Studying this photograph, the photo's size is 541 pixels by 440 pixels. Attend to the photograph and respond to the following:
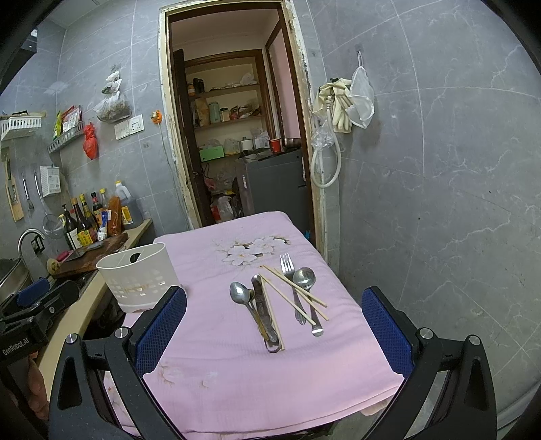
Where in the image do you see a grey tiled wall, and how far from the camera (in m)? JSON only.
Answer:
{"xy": [439, 203], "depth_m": 0.493}

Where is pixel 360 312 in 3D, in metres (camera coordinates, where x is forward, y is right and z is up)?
(0.317, 0.154, -0.146)

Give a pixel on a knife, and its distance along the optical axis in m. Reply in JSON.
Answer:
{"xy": [262, 308], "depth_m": 0.358}

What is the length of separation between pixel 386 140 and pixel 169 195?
103.1 centimetres

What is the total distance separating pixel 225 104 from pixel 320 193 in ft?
5.44

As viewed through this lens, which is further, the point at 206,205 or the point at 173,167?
the point at 206,205

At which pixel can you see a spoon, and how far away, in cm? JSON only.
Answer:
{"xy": [240, 295], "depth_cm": 38.4}

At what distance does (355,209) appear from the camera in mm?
1031

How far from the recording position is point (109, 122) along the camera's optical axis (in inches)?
28.47

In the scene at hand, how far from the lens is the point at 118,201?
80.5cm

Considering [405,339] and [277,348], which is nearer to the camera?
[405,339]

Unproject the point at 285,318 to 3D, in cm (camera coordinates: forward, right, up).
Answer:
(33.4, 2.3, -15.5)

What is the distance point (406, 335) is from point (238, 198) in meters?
2.03

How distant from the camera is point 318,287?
0.39 m

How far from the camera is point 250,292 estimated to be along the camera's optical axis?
15.59 inches

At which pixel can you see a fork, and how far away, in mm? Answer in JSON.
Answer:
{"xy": [289, 270], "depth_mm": 451}

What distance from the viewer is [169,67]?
2.411 feet

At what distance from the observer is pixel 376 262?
3.045ft

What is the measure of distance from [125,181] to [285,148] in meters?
1.14

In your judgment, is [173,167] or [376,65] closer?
[376,65]

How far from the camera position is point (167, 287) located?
0.38m
